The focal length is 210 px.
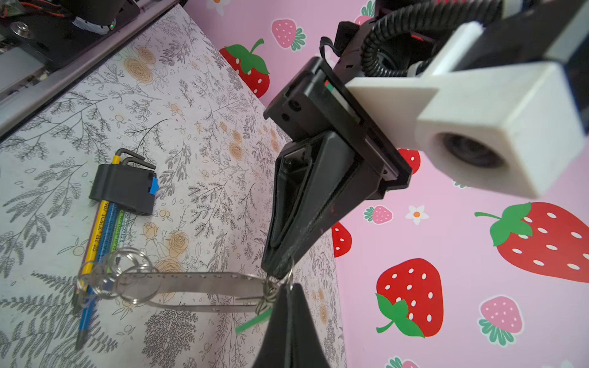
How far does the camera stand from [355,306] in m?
0.627

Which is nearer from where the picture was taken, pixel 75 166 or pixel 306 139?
pixel 306 139

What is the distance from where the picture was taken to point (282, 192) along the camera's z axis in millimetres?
146

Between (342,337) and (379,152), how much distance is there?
0.614 m

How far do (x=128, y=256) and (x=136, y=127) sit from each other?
0.168 meters

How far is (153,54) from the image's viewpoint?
35.9cm

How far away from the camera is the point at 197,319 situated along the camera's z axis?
0.883 feet

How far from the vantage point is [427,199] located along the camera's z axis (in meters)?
0.668

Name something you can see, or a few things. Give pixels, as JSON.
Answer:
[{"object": "green tag", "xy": [255, 320]}]

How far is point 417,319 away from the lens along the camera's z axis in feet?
1.753

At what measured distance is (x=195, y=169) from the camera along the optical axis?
1.146 ft

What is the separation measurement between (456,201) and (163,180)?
75.6 centimetres

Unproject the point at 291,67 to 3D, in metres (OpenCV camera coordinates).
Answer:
(0.003, -0.323, 0.638)

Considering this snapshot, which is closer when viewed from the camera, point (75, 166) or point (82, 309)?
point (82, 309)

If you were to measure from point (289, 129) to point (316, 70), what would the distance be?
0.042m

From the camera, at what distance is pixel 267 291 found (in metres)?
0.116

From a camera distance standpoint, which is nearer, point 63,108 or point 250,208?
point 63,108

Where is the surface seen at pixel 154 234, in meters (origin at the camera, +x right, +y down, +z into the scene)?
(-0.173, 0.065, 0.262)
